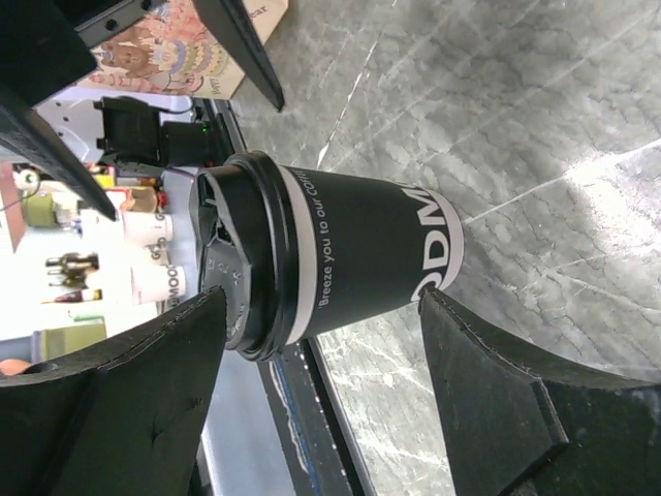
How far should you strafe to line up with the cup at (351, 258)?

Right 1.1cm

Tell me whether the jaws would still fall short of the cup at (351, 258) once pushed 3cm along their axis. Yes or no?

No

